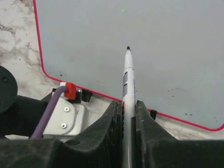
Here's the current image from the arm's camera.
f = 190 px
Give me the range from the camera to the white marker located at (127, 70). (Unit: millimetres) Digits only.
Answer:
171
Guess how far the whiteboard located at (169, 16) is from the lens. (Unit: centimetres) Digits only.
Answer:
29.9
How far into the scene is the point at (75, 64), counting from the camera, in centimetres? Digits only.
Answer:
42.9
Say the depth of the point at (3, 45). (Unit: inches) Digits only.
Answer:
23.2
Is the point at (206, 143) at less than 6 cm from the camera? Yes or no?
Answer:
yes
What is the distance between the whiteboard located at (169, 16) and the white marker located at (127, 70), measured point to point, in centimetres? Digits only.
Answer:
17.8
